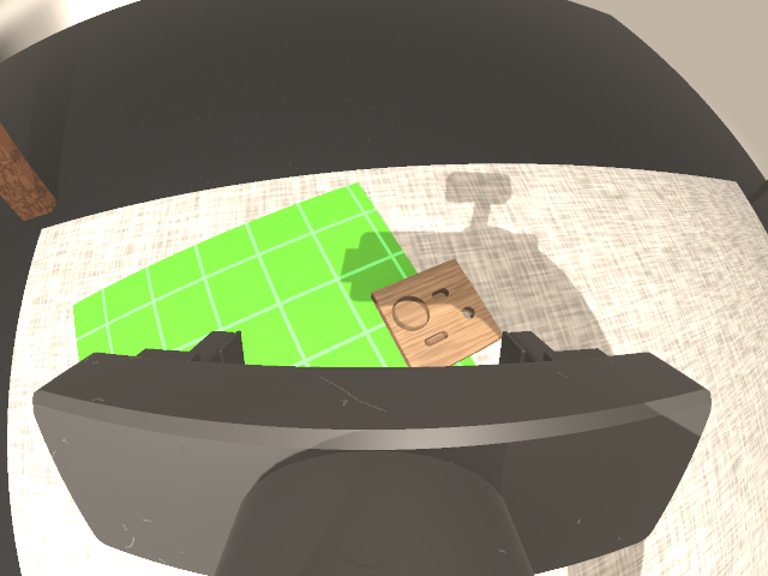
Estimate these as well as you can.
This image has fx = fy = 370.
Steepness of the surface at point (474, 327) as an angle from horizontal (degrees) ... 0°
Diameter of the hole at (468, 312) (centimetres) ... 1 centimeter
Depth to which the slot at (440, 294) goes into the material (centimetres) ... 1 centimeter
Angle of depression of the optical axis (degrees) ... 63°
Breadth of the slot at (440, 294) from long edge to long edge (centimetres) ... 1 centimeter
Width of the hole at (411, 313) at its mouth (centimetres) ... 3 centimeters
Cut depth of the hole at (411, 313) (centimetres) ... 1 centimeter
